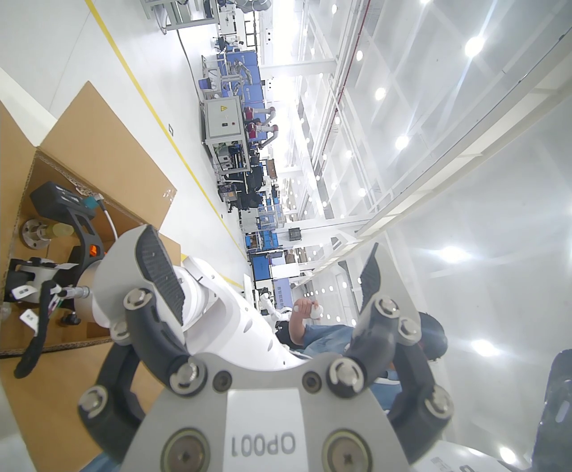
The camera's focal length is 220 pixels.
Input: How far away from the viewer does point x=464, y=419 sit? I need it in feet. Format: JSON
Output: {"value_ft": 9.2}
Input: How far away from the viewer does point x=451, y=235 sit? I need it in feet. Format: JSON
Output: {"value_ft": 9.5}
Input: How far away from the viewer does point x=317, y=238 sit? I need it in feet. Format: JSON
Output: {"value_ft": 19.7}
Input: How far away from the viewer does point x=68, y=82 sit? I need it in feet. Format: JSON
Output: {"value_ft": 3.8}
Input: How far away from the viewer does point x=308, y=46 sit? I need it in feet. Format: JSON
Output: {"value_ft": 18.9}
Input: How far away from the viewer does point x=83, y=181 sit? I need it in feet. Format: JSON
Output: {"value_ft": 1.0}
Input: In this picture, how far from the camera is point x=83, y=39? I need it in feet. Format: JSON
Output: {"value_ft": 4.1}
